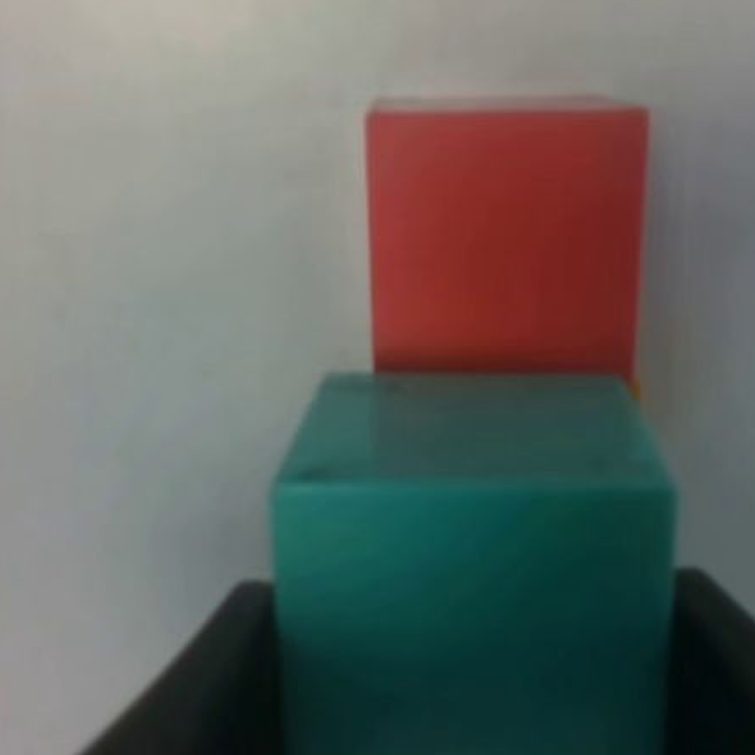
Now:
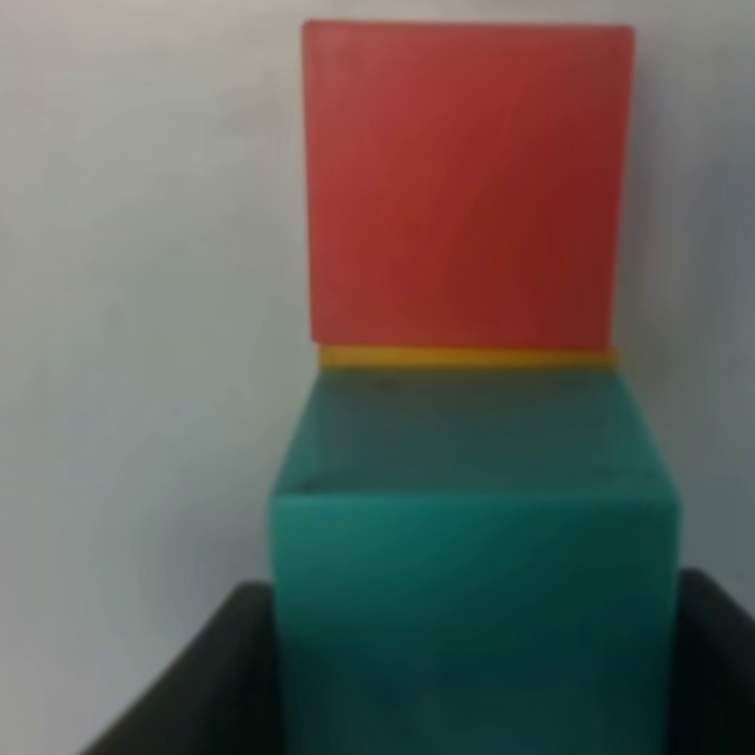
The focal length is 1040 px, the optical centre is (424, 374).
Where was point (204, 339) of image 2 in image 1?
[237, 363]
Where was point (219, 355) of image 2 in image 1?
[250, 377]
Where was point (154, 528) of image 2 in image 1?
[186, 533]
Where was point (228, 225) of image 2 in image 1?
[263, 261]
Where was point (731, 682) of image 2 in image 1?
on the gripper
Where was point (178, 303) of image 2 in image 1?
[216, 331]
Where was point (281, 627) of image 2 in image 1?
on the gripper
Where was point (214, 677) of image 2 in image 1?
on the gripper
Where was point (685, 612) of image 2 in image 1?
on the gripper
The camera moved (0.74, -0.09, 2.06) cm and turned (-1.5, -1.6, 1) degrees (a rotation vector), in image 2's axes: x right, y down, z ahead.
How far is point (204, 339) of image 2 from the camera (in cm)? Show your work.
Match in image 1: (237, 363)
Lens distortion: small
Without the rotation = (237, 363) rotated by (1.5, 1.6, -1) degrees = (266, 339)
Shift in x = 266 - 204 = 62 px
Pixels from centre = 266 - 424 = -158 px
Depth = (focal length * move right - pixels from centre * move ahead) / shift = (1040 * 0.74 - (-158) * 2.06) / 62 = (769.6 - (-325.48)) / 62 = 1095.08 / 62 = 17.7 cm
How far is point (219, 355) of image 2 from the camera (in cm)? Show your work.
Match in image 1: (250, 377)
Lens distortion: small
Without the rotation = (250, 377) rotated by (1.5, 1.6, -1) degrees = (280, 353)
Shift in x = 280 - 219 = 61 px
Pixels from centre = 280 - 424 = -144 px
Depth = (focal length * move right - pixels from centre * move ahead) / shift = (1040 * 0.74 - (-144) * 2.06) / 61 = (769.6 - (-296.64)) / 61 = 1066.24 / 61 = 17.5 cm
